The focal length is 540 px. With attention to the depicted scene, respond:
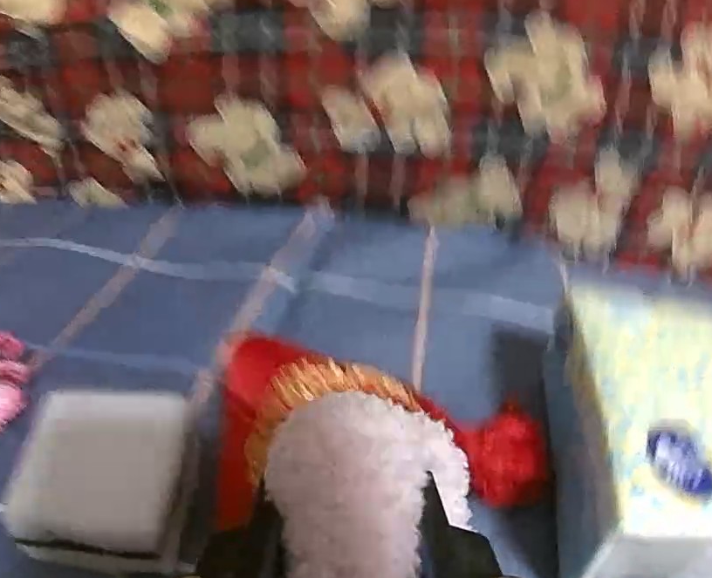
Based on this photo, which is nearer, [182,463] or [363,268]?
[182,463]

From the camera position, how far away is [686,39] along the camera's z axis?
274 millimetres

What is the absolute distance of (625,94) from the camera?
0.30m

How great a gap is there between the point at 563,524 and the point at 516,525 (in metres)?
0.02

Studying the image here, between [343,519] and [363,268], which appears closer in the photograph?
[343,519]

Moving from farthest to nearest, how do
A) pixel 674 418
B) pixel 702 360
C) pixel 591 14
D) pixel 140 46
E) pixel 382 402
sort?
pixel 140 46 > pixel 591 14 > pixel 702 360 > pixel 674 418 > pixel 382 402

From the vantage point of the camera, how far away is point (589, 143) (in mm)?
328

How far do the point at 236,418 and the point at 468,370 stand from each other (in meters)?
0.12

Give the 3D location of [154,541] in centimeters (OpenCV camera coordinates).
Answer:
(-5.8, 7.1, 13.2)

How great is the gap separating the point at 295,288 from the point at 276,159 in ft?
0.35

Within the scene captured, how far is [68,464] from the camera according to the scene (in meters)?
0.14

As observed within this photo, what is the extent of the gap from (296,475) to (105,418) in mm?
94

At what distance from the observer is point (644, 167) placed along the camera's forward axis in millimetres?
332

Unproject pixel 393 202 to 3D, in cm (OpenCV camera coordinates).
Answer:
(2.6, -6.0, 36.9)

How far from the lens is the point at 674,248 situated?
36.8 centimetres

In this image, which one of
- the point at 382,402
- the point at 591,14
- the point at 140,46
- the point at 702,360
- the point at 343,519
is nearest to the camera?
the point at 343,519

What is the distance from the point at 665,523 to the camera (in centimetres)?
11.8

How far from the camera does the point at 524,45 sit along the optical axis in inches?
11.62

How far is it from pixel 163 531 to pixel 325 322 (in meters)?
0.15

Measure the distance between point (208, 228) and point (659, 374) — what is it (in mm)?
287

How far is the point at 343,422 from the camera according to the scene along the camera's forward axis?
106 millimetres

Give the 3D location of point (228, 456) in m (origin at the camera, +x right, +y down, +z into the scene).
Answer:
(-0.041, 0.053, 0.161)

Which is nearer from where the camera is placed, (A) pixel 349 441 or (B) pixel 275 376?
(A) pixel 349 441
